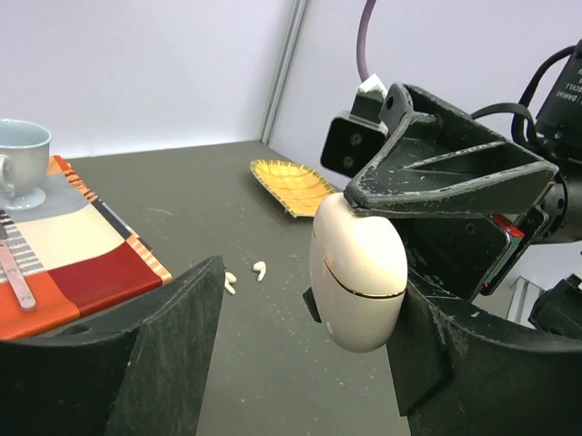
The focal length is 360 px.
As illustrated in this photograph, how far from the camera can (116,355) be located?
6.3 centimetres

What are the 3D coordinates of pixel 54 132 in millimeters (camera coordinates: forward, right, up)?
(598, -411, 147)

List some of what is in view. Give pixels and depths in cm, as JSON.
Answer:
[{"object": "cream charging case", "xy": [356, 277], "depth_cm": 10.3}]

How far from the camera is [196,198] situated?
2.044ft

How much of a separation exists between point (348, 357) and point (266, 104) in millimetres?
754

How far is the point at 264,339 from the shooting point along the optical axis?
406mm

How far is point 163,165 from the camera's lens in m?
0.69

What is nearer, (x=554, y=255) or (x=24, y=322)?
(x=24, y=322)

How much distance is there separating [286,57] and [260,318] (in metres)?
0.73

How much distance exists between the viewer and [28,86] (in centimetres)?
53.7

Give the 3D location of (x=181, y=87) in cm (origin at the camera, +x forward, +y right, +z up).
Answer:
(74.5, -24.1, 27.6)

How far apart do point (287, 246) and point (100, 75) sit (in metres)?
0.44

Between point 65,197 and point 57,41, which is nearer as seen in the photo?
point 65,197

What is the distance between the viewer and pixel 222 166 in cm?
76.8

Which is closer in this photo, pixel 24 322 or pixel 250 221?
pixel 24 322

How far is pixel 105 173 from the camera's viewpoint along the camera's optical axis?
603 mm

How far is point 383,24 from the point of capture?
77.2 cm

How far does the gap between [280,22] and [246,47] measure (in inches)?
4.65
